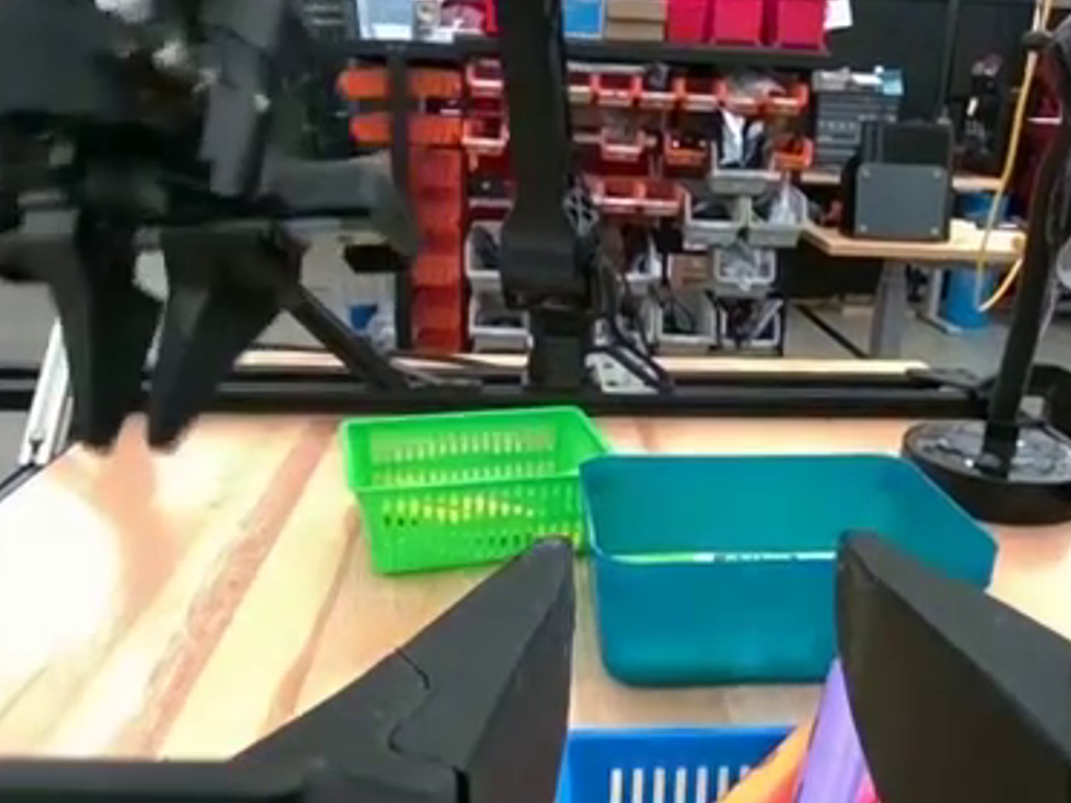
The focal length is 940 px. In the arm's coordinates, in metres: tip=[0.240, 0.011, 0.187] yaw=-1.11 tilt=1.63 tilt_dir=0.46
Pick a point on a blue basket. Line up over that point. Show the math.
Blue basket: at (721, 531)
Going straight down, the gripper lands: below the image
Gap right in the image ≈ 0.053 m
Gap up in the image ≈ 0.377 m
Image right, in the arm's axes = (cos(yaw), sin(yaw)) = (cos(-1.11), sin(-1.11)) = (0.445, -0.896)
Image up, in the arm's axes = (-sin(yaw), cos(yaw)) = (0.896, 0.445)
Move = gap right · image right + gap up · image up = 0.053 · (0.445, -0.896) + 0.377 · (0.896, 0.445) = (0.361, 0.120) m
New position = tip + move = (0.240, 0.011) + (0.361, 0.120) = (0.601, 0.131) m
Length of the move = √(0.361² + 0.120²) = 0.380 m
Lined up before the move (within 0.02 m)? 0.380 ≥ 0.02, so no
